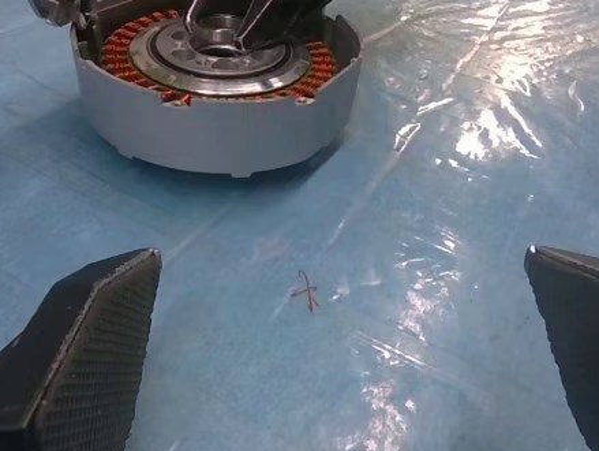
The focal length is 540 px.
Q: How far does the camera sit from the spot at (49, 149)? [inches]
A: 7 inches
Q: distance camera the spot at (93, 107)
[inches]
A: 6 inches
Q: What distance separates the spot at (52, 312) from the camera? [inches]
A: 3 inches
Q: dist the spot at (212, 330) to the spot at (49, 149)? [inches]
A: 3 inches
